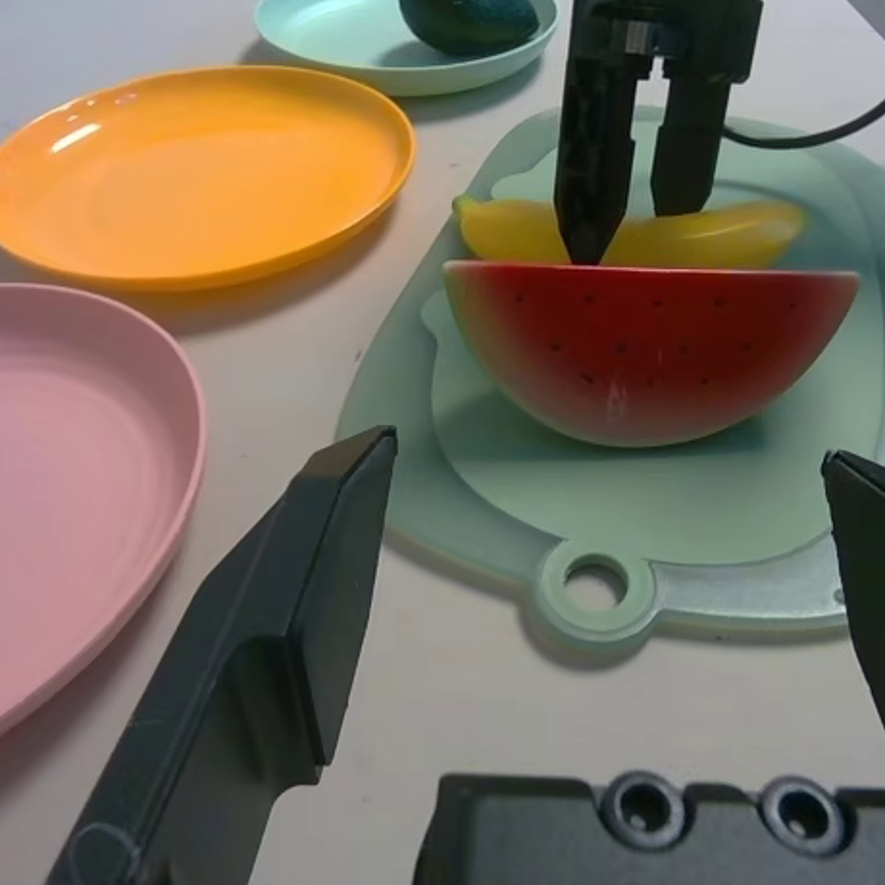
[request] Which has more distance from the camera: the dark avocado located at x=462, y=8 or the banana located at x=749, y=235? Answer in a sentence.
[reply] Of the pair the banana located at x=749, y=235 and the dark avocado located at x=462, y=8, the one farther out is the dark avocado.
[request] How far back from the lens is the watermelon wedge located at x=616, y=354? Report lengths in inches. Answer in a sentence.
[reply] From the lens, the watermelon wedge located at x=616, y=354 is about 9.0 inches away.
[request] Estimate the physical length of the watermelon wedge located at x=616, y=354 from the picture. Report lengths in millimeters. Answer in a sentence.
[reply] The physical length of the watermelon wedge located at x=616, y=354 comes to roughly 108 millimeters.
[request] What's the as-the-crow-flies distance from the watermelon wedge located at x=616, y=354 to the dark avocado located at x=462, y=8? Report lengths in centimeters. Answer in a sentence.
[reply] Measured in 3D, the distance from the watermelon wedge located at x=616, y=354 to the dark avocado located at x=462, y=8 is 32.7 centimeters.
